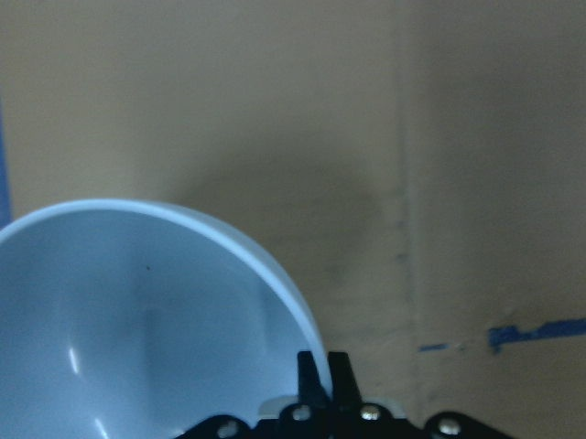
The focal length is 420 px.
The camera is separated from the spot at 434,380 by two hundred forty-nine millimetres.
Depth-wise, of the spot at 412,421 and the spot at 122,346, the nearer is the spot at 122,346.
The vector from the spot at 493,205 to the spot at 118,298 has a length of two hundred two millimetres.
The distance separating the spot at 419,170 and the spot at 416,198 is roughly sixteen millimetres.
